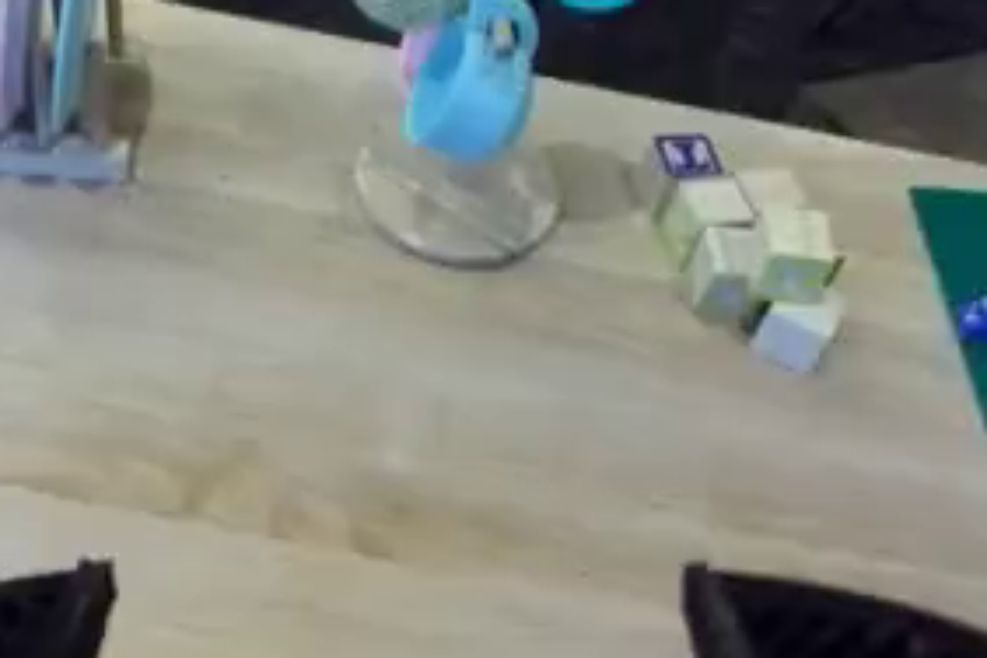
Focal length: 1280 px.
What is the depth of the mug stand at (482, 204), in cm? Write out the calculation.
Actual span ≈ 9.9 cm
Edge pixels: (355, 188), (557, 214)
Apparent span = √((557 - 355)² + (214 - 188)²) = 204 px
Depth = focal length · actual span / apparent span = 1280 · 9.9 / 204 = 62.1 cm
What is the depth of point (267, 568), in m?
0.507
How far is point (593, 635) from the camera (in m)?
0.510
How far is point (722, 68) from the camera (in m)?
2.094
